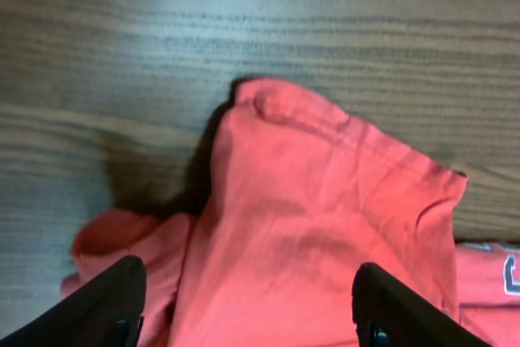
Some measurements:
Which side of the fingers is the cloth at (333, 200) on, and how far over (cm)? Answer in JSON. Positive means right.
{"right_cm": 5.0}
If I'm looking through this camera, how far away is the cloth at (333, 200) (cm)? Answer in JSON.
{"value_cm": 21.7}
